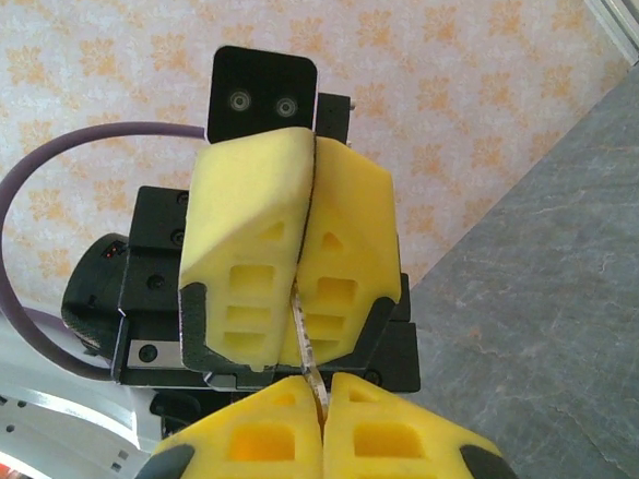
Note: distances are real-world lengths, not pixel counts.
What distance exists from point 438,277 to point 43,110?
1.932ft

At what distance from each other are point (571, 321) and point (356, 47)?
0.440 m

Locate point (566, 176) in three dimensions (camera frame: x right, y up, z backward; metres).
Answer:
(0.296, 0.076, -0.505)

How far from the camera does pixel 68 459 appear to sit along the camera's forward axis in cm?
34.0

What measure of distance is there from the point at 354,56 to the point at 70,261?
52.0 cm

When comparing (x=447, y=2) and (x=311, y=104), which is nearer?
(x=311, y=104)

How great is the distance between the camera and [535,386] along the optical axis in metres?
0.348

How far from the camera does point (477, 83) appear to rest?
24.25 inches

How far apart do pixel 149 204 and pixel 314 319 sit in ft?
0.266

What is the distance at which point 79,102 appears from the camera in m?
0.587

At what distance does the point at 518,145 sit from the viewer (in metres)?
0.646

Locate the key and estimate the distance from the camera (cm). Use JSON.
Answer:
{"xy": [309, 356], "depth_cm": 9.6}

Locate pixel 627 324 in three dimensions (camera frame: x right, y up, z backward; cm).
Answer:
(23.6, -6.5, -32.2)

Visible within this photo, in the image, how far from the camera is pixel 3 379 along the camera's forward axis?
10.44 inches

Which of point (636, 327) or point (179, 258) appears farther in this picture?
point (636, 327)

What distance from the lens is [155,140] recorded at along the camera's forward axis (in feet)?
1.996

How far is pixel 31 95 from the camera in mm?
580

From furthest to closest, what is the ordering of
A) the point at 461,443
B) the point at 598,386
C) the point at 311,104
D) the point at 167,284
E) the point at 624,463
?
the point at 598,386 → the point at 624,463 → the point at 311,104 → the point at 167,284 → the point at 461,443
